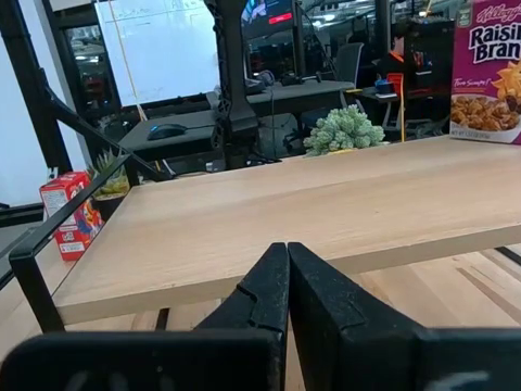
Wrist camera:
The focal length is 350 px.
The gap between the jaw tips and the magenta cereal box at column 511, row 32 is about 0.311 m.
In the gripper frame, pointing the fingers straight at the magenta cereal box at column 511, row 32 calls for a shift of 0.202 m to the right and 0.082 m up.
